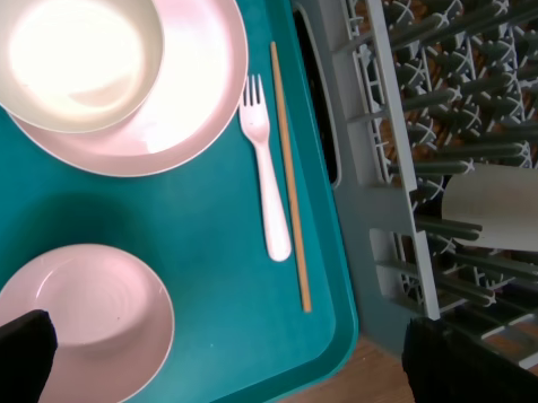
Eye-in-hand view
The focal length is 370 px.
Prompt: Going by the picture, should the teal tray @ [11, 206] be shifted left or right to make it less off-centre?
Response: Right.

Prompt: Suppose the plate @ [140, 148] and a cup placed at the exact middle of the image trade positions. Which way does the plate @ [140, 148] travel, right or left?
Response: Right.

